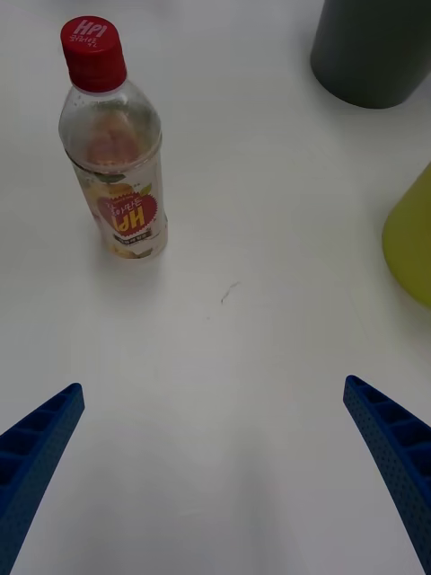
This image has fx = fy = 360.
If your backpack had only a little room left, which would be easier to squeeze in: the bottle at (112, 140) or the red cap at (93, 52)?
the red cap
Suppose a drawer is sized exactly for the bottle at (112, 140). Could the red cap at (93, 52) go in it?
yes
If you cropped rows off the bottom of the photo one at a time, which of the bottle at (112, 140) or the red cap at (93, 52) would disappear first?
the bottle
